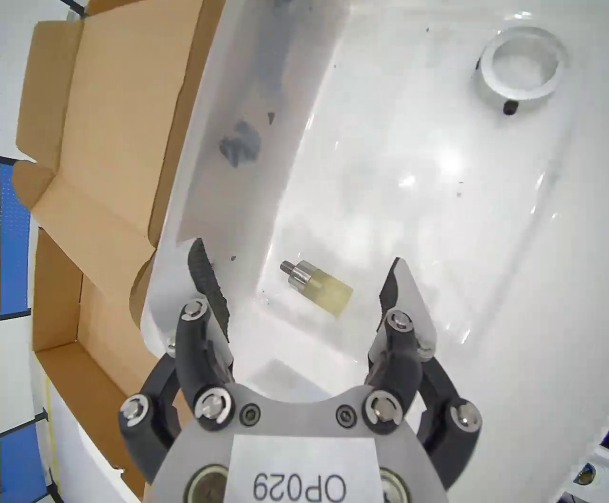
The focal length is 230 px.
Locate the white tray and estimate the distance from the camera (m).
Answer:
(427, 213), 0.159 m

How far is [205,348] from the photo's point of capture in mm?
75

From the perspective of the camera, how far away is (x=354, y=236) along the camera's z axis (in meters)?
0.18

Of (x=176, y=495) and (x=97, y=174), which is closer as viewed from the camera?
(x=176, y=495)

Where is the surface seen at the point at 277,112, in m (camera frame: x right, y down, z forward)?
(-0.013, -0.106, 0.165)

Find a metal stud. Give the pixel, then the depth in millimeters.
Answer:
[318,285], 183 millimeters

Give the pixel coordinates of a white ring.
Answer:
(520, 62)

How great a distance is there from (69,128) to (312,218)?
338 millimetres

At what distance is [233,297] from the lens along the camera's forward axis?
0.21 metres

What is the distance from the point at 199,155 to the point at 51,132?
32.4cm

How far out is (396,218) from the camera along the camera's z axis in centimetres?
16.7

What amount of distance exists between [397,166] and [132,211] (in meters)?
0.24

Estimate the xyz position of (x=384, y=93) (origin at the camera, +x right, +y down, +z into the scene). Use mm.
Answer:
(67, -123, 166)

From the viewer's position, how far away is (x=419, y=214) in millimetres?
161

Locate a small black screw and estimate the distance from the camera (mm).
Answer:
[510,108], 131 mm

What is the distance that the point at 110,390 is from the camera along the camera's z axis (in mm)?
317

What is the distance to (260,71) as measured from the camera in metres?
0.14

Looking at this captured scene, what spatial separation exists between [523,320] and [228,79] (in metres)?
0.23

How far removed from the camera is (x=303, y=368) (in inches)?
7.99

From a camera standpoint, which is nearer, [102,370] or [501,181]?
[501,181]

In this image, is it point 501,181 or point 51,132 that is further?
point 51,132
